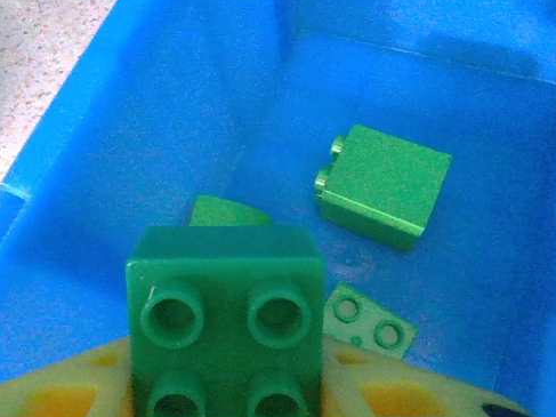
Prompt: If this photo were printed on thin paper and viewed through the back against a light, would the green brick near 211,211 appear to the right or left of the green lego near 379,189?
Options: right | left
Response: right

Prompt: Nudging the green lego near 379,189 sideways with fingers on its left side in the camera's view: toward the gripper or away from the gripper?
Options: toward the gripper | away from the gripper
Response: away from the gripper

